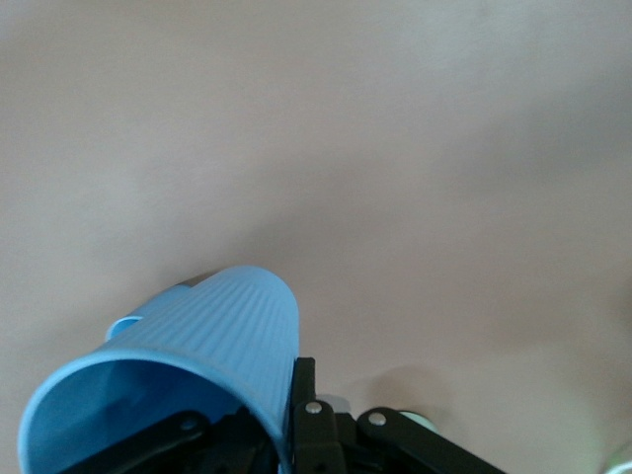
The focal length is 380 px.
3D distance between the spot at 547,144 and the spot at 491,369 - 28.9 cm
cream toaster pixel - no cream toaster in this image
